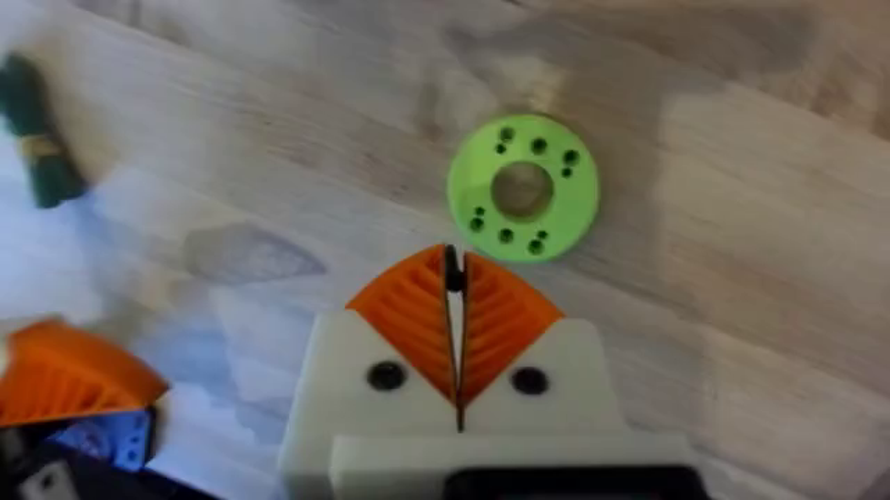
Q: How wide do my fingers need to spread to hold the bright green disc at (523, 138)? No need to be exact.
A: Approximately 3 inches.
